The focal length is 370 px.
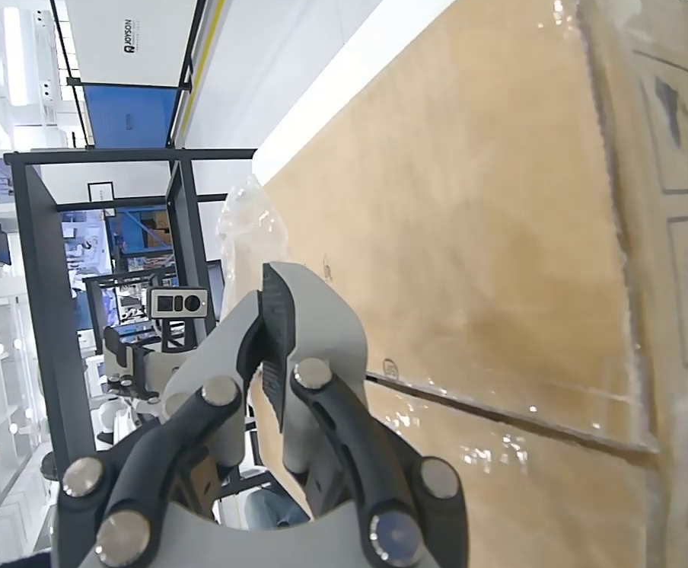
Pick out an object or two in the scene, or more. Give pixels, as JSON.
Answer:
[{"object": "clear tape", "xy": [239, 227]}]

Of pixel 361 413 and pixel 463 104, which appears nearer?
pixel 361 413

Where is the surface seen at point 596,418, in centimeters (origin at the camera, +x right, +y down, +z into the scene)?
(5.8, 3.1, 9.4)

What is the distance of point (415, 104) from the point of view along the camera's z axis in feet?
0.411

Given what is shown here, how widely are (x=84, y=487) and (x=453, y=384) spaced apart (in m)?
0.108

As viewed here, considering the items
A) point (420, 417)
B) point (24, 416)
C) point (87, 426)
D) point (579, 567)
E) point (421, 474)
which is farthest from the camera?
point (24, 416)

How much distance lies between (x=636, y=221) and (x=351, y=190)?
0.103 meters

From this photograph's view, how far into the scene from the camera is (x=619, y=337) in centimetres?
8.8

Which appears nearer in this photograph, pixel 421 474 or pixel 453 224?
pixel 421 474

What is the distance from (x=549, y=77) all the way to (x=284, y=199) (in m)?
0.163

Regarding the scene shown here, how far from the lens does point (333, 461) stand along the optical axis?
0.077 m

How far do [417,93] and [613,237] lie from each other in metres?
0.073

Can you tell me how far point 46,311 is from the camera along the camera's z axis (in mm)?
610

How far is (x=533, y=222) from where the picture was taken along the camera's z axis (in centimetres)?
9.9

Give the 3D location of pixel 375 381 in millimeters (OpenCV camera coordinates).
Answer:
(13, 45, 172)

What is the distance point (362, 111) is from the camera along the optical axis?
150 millimetres

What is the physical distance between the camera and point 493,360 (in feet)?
0.378

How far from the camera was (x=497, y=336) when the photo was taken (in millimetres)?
113
